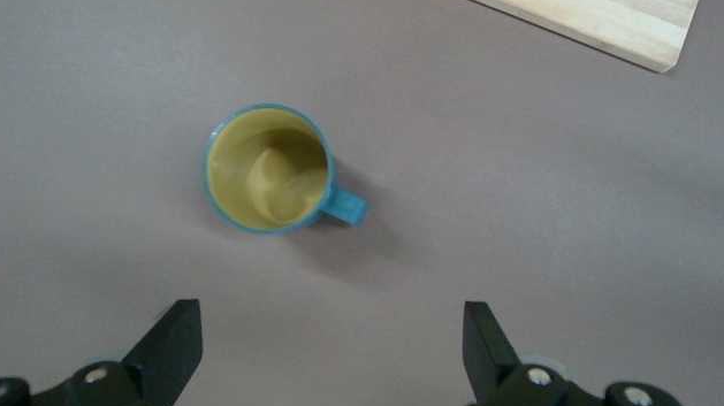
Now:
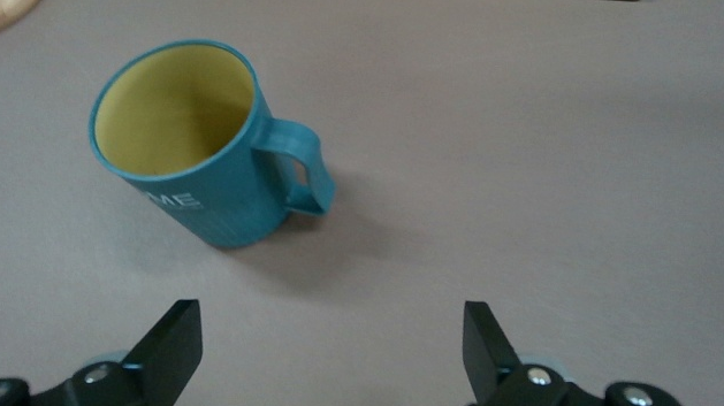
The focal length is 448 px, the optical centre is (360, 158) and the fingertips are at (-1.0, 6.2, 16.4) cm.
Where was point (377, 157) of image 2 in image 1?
[405, 175]
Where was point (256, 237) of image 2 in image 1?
[298, 227]
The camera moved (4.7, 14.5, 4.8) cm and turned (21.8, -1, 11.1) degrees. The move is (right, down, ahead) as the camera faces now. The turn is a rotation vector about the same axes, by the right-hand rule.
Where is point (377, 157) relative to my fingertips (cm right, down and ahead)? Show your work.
Same point in image 1: (405, 175)
Lens distortion: small
Corrected for the turn = (405, 175) rotated by (-21.8, 1, -11.1) degrees = (438, 345)
Shift in y = 345 - 157 = 188 px
Pixels from centre = 345 - 158 = 187 px
Depth = (focal length * move down - pixels from centre * move ahead) / shift = (448 * 14.5 - 187 * 4.8) / 188 = (6496 - 897.6) / 188 = 5598.4 / 188 = 29.8 cm
Right of the camera = (x - centre x) * depth / focal length = (377 - 360) * 29.8 / 448 = 1.1 cm
Down from the camera = (y - centre y) * depth / focal length = (157 - 158) * 29.8 / 448 = -0.1 cm
From the fingertips = (right, down, depth) - fingertips = (1.1, -0.1, 29.8) - (-1.0, 6.2, 16.4) = (2.1, -6.3, 13.4) cm
Would the fingertips close on that exact spot? no
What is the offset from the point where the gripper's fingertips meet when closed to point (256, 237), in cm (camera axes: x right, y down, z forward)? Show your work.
Same point in image 1: (298, 227)
Lens distortion: small
Corrected for the turn = (298, 227) rotated by (-21.8, 1, -11.1) degrees = (332, 433)
Shift in y = 433 - 237 = 196 px
Pixels from centre = 433 - 158 = 275 px
Depth = (focal length * move down - pixels from centre * move ahead) / shift = (448 * 14.5 - 275 * 4.8) / 196 = (6496 - 1320) / 196 = 5176 / 196 = 26.4 cm
Right of the camera = (x - centre x) * depth / focal length = (256 - 360) * 26.4 / 448 = -6.1 cm
Down from the camera = (y - centre y) * depth / focal length = (237 - 158) * 26.4 / 448 = 4.7 cm
From the fingertips = (right, down, depth) - fingertips = (-6.1, 4.7, 26.4) - (-1.0, 6.2, 16.4) = (-5.1, -1.5, 10.0) cm
Would the fingertips close on that exact spot? no
